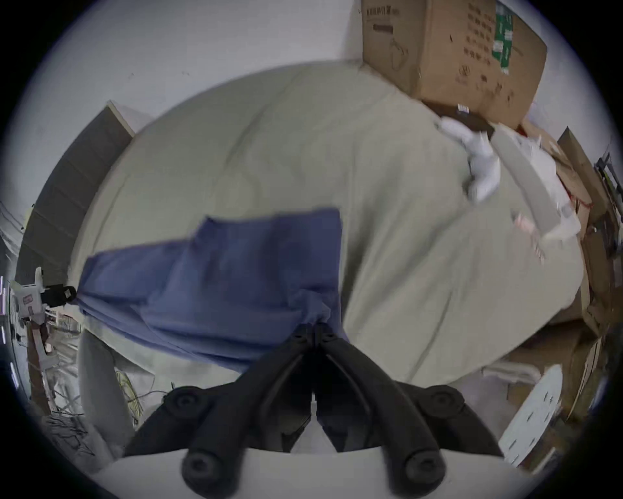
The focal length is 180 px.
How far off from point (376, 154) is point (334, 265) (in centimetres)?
18.6

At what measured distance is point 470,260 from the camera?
16.8 cm

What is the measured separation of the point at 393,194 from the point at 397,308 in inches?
5.47

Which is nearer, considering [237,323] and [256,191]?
[237,323]

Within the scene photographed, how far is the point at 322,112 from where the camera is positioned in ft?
1.009

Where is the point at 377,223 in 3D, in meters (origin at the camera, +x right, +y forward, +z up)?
(0.075, 0.199, 0.030)

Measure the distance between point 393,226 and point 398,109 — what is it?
31.5 centimetres

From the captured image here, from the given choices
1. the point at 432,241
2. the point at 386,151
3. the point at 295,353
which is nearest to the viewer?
the point at 295,353

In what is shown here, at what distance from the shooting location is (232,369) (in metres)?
0.155

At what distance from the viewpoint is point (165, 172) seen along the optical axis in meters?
0.308

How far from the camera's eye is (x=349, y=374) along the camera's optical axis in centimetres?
6.1

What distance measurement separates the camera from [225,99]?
1.432ft

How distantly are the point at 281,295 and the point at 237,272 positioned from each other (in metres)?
0.057

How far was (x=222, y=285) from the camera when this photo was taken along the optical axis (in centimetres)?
18.7

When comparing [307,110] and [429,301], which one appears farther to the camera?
[307,110]

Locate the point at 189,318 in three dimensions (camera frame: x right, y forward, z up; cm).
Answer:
(-13.9, 17.2, -7.8)

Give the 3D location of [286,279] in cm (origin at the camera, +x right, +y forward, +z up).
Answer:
(-2.5, 18.4, -3.0)

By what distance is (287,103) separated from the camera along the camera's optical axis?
34.5 cm

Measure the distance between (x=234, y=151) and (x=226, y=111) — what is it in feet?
0.803

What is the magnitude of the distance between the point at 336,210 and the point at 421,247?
106mm

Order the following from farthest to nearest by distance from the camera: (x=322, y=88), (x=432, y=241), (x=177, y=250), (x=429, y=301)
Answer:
1. (x=322, y=88)
2. (x=177, y=250)
3. (x=432, y=241)
4. (x=429, y=301)

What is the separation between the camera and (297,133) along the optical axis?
28.4 centimetres

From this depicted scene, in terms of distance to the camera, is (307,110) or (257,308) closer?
(257,308)
